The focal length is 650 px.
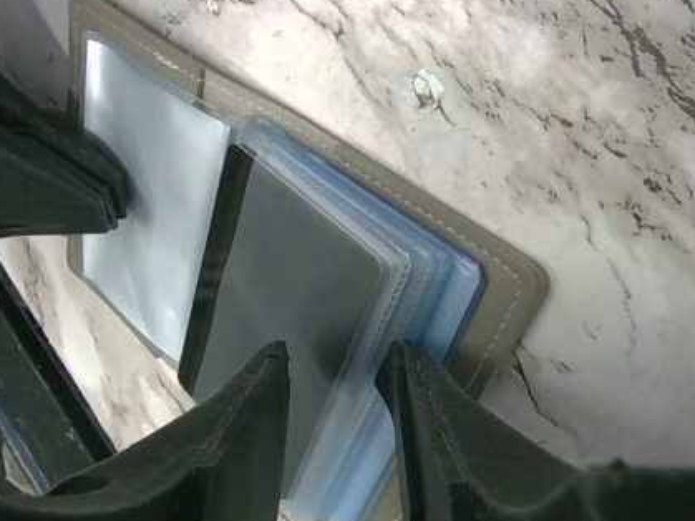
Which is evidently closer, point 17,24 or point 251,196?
point 251,196

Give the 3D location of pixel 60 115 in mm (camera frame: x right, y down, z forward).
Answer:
(-96, -48, 220)

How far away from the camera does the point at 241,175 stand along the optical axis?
16.5cm

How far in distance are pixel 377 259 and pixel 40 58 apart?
157 millimetres

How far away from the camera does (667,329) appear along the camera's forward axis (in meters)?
0.120

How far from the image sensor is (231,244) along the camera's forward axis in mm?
174

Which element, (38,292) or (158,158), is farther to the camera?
(38,292)

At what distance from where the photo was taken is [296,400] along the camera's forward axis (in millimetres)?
169

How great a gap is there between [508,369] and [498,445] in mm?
61

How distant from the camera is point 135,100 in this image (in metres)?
0.191

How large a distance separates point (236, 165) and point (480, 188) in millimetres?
64

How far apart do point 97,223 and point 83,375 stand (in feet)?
0.341

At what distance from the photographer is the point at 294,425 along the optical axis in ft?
0.562

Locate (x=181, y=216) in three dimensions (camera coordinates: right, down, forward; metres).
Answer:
(-0.048, -0.013, 0.192)

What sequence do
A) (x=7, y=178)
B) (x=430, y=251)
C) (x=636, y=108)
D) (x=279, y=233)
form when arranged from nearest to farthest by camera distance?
(x=636, y=108)
(x=430, y=251)
(x=279, y=233)
(x=7, y=178)

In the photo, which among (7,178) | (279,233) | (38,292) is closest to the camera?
(279,233)

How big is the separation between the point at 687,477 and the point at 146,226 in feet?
0.624

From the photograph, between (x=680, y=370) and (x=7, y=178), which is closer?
(x=680, y=370)

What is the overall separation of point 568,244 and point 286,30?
0.083m

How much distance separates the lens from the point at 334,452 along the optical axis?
0.168 meters

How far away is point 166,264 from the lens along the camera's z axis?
0.204m

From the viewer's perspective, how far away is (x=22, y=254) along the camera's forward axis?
279 mm

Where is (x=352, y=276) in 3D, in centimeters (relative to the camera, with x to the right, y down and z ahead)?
(0.1, 0.4, 14.7)
